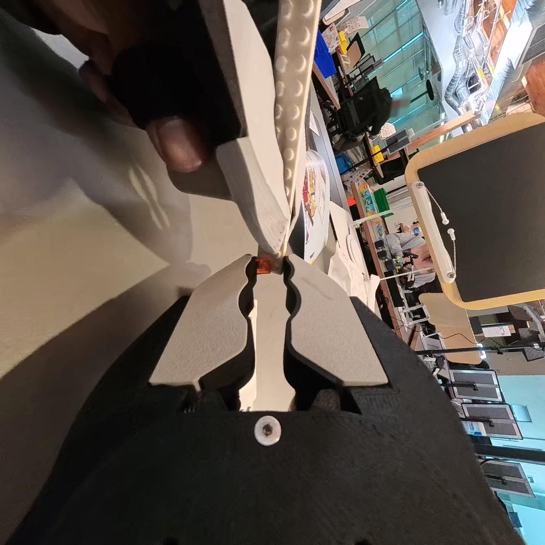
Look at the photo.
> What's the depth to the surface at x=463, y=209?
0.446 m
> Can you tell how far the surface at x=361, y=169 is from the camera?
4.149 m
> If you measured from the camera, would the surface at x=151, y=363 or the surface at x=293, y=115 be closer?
the surface at x=151, y=363
